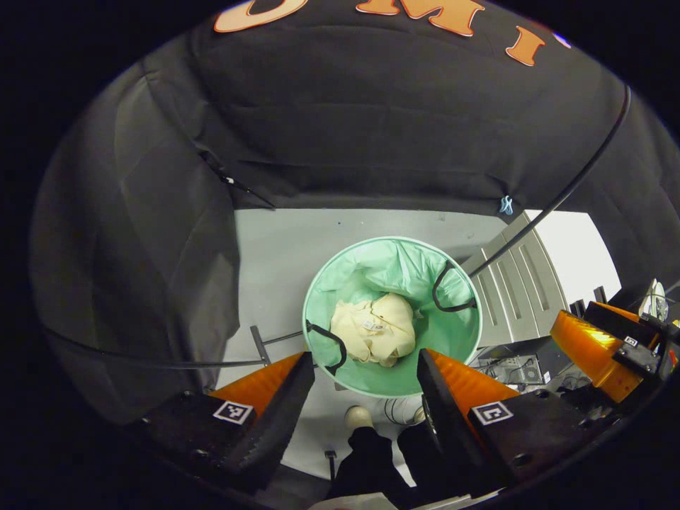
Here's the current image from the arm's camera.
camera to the round green laundry hamper at (331,283) distance pls
a: 13.1 inches
b: 21.5 inches

b: 21.5 inches

camera to the grey ribbed cabinet at (515,283) distance pls
a: 20.9 inches
b: 41.5 inches

a: 20.9 inches

camera to the spot at (224,139) distance pls
a: 17.4 inches
b: 27.3 inches
c: 11.1 inches
d: 42.6 inches

b: 27.3 inches

camera to the spot at (273,252) distance pls
a: 20.0 inches
b: 43.0 inches

b: 43.0 inches

camera to the spot at (353,185) distance pls
a: 25.2 inches
b: 40.0 inches

b: 40.0 inches

camera to the spot at (206,166) distance pls
a: 18.1 inches
b: 29.7 inches

b: 29.7 inches

